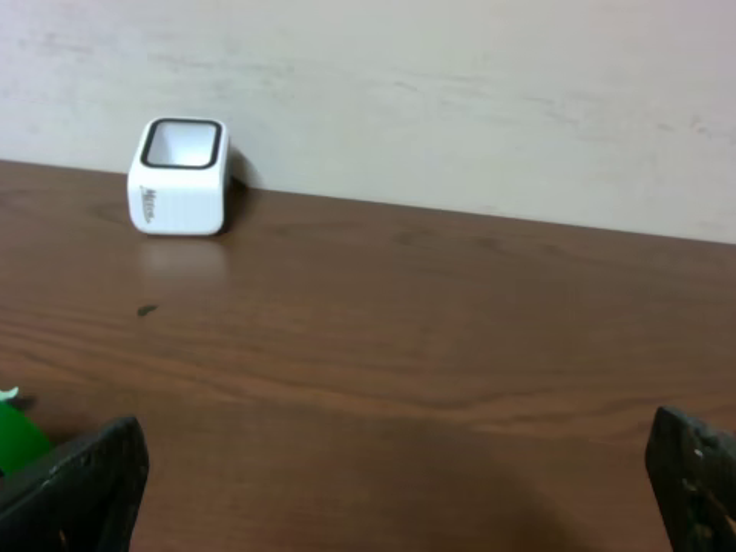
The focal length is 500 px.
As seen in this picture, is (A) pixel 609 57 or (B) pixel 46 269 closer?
(B) pixel 46 269

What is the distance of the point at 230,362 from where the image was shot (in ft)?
1.156

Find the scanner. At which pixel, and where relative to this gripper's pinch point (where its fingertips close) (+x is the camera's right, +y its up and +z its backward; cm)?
(178, 175), offset (-17.8, 12.7, -37.0)

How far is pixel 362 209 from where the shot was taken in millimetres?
584

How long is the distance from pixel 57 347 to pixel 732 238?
0.688 metres

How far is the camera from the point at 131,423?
0.307ft

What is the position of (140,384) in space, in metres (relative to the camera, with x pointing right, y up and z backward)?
(-0.147, -0.070, -0.329)

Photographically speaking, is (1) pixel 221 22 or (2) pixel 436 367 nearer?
(2) pixel 436 367

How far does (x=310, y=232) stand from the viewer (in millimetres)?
525

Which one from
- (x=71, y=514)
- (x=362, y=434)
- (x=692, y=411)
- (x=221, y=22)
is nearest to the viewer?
(x=71, y=514)

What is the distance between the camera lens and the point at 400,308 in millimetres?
421

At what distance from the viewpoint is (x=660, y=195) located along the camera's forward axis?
1.806 ft

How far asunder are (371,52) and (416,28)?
0.167 ft

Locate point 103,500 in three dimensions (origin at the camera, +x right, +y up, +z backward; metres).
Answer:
(-0.044, -0.038, -0.085)

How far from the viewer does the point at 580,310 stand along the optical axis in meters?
0.439

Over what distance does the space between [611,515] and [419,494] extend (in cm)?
10.7

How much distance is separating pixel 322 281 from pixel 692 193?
43.1 centimetres

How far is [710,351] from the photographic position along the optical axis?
0.400 meters
